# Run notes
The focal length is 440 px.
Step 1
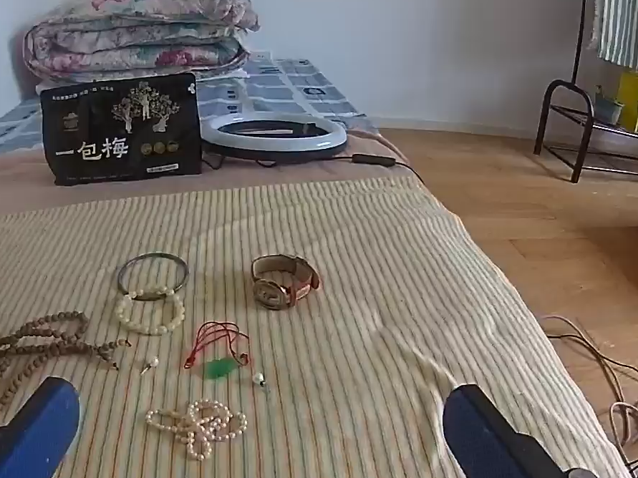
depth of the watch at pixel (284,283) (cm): 41.4
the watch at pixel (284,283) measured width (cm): 6.3
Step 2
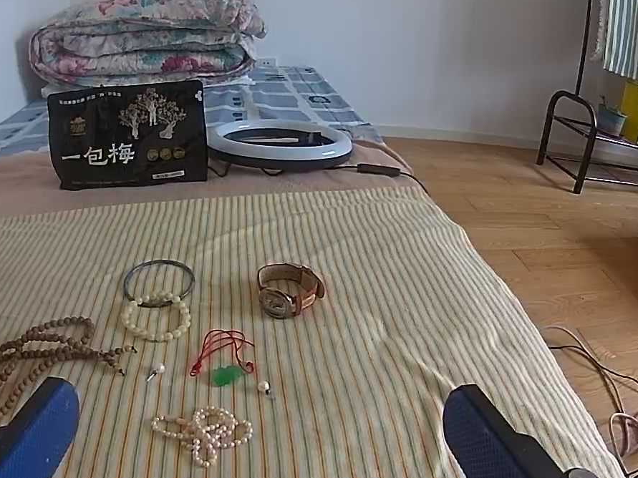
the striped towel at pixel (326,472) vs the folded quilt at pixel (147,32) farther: folded quilt
